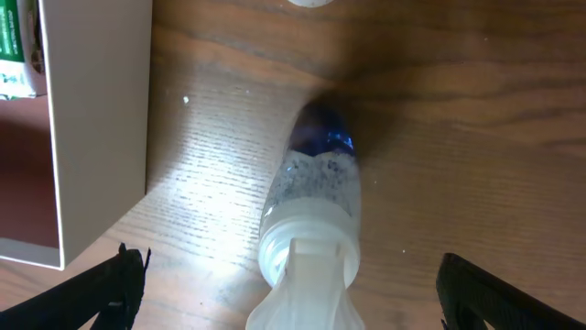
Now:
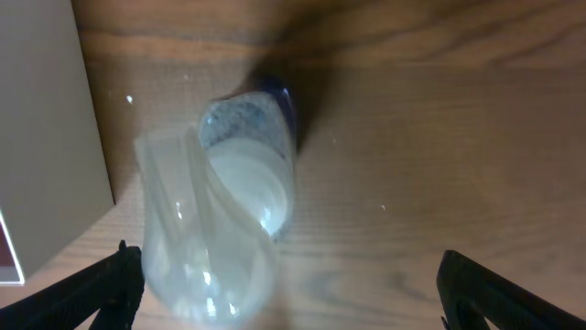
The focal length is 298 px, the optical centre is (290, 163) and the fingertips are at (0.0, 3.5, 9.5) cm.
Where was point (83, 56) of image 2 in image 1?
[151, 51]
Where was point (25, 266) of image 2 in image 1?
[67, 249]
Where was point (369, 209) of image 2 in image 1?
[389, 250]
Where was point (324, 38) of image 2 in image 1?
[392, 87]
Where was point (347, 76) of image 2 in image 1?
[403, 125]
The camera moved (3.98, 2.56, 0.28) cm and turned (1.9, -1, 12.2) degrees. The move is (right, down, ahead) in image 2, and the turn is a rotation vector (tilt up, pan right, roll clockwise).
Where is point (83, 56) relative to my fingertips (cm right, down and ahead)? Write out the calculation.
Same point in image 1: (151, 51)
Lens distortion: small
Without the rotation = (151, 51) rotated by (-1.9, 1, -12.2) degrees = (140, 94)
Shift in x = 140 − 83 = 57 px
Pixels from centre = 140 − 290 = -150 px
Depth = (focal length × move right − pixels from centre × move ahead) ÷ shift = (298 × 3.98 − (-150) × 0.28) ÷ 57 = (1186.04 − (-42)) ÷ 57 = 1228.04 ÷ 57 = 21.5 cm
Right of the camera ≈ -15.1 cm
Down from the camera ≈ -7.9 cm
From the fingertips = (right, down, depth) − fingertips = (-15.1, -7.9, 21.5) − (0.0, 3.5, 9.5) = (-15.1, -11.4, 12.0) cm
Between the fingers? no
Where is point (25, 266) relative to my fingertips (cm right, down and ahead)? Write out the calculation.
Same point in image 1: (67, 249)
Lens distortion: small
Without the rotation = (67, 249) rotated by (-1.9, 1, -12.2) degrees = (96, 303)
Shift in x = 96 − 25 = 71 px
Pixels from centre = 96 − 290 = -194 px
Depth = (focal length × move right − pixels from centre × move ahead) ÷ shift = (298 × 3.98 − (-194) × 0.28) ÷ 71 = (1186.04 − (-54.32)) ÷ 71 = 1240.36 ÷ 71 = 17.5 cm
Right of the camera ≈ -15.8 cm
Down from the camera ≈ 6.1 cm
From the fingertips = (right, down, depth) − fingertips = (-15.8, 6.1, 17.5) − (0.0, 3.5, 9.5) = (-15.8, 2.6, 8.0) cm
Between the fingers? no
